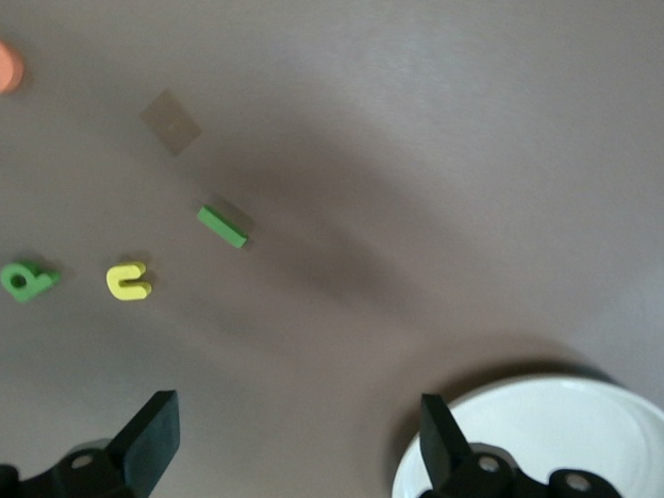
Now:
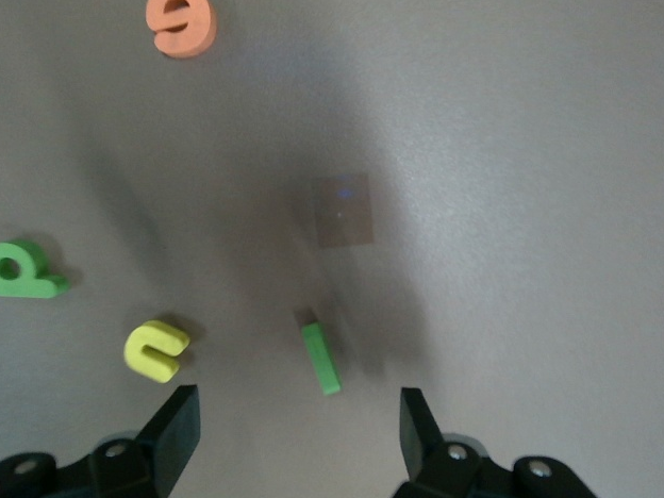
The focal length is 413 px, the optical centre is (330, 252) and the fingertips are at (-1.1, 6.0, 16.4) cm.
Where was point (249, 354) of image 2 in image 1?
[183, 252]
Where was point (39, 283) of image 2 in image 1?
[40, 280]
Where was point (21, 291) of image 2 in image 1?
[32, 290]
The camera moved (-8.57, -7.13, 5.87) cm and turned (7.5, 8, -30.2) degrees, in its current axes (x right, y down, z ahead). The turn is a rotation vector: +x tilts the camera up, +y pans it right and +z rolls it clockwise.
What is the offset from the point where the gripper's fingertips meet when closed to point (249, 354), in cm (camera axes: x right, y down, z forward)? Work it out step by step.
Same point in image 1: (183, 252)
Lens distortion: small
Corrected for the turn = (183, 252) rotated by (-7.5, -8, 30.2) degrees = (125, 212)
Disparity in y = 212 − 354 = -142 px
Pixels from centre = 212 − 252 = -40 px
Depth = (focal length × move down − pixels from centre × move ahead) / disparity = (413 × (-7.13) − (-40) × 5.87) / (-142) = (-2944.69 − (-234.8)) / (-142) = -2709.89 / (-142) = 19.1 cm
Right of the camera = (x − centre x) × depth / focal length = (249 − 330) × 19.1 / 413 = -3.7 cm
Down from the camera = (y − centre y) × depth / focal length = (354 − 252) × 19.1 / 413 = 4.7 cm
Offset = (right, down, depth) − fingertips = (-3.7, 4.7, 19.1) − (-1.1, 6.0, 16.4) = (-2.6, -1.3, 2.7) cm
If I closed now, would that point be between the fingertips? no
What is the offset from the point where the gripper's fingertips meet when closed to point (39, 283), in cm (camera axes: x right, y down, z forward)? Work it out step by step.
Same point in image 1: (40, 280)
Lens distortion: small
Corrected for the turn = (40, 280) rotated by (-7.5, -8, 30.2) degrees = (-36, 155)
Disparity in y = 155 − 283 = -128 px
Pixels from centre = 155 − 252 = -97 px
Depth = (focal length × move down − pixels from centre × move ahead) / disparity = (413 × (-7.13) − (-97) × 5.87) / (-128) = (-2944.69 − (-569.39)) / (-128) = -2375.3 / (-128) = 18.6 cm
Right of the camera ≈ -13.3 cm
Down from the camera ≈ 1.4 cm
Offset = (right, down, depth) − fingertips = (-13.3, 1.4, 18.6) − (-1.1, 6.0, 16.4) = (-12.2, -4.6, 2.2) cm
If I closed now, would that point be between the fingertips? no
